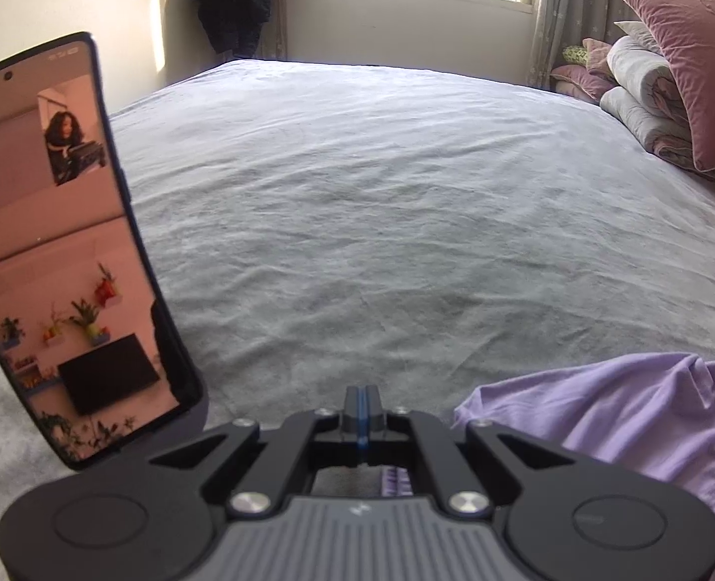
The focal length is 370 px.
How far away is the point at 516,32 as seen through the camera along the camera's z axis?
1.793 meters

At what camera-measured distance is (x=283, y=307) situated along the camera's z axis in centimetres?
24.0

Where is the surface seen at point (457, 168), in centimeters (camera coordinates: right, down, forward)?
(12.4, -15.2, 43.5)

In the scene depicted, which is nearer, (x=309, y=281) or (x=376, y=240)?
(x=309, y=281)

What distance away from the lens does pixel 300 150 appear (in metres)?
0.467

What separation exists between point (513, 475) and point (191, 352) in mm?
198

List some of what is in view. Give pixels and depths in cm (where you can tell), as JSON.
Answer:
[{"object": "patterned curtain", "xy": [573, 4]}, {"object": "grey bedspread", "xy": [389, 193], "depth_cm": 37.0}, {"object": "wide bed", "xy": [413, 193], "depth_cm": 37.1}]

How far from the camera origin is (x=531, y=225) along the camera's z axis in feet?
1.105

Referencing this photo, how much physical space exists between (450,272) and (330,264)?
0.296ft

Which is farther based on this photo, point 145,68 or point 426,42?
point 426,42

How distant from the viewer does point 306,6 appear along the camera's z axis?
1.977m

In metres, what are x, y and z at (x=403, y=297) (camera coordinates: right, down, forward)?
(0.031, 0.004, 0.250)

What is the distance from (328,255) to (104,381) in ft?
0.635

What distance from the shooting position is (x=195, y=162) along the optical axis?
0.449 meters

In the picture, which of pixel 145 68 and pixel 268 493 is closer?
pixel 268 493

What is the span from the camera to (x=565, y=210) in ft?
1.209

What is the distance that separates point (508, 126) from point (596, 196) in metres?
0.306

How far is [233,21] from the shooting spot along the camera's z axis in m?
1.696
